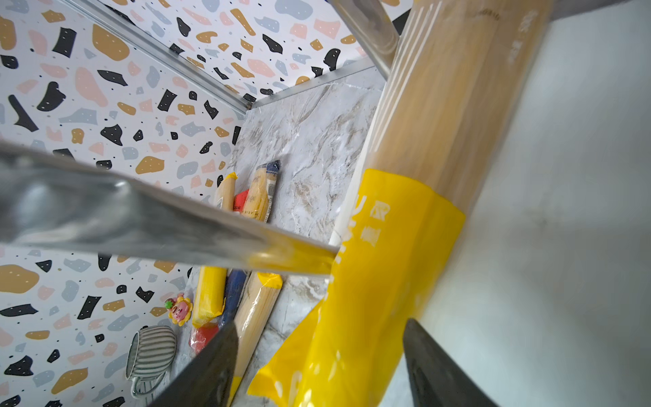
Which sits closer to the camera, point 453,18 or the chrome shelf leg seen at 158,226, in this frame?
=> The nearer one is the chrome shelf leg seen at 158,226.
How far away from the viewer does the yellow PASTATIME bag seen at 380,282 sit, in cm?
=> The depth is 11.7 cm.
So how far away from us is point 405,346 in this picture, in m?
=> 0.092 m or so.
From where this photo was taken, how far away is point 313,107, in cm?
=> 41.2 cm or so.
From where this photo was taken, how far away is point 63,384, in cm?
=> Roughly 52.8 cm from the viewpoint.
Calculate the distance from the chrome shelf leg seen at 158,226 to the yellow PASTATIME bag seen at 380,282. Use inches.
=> They're about 4.2 in apart.
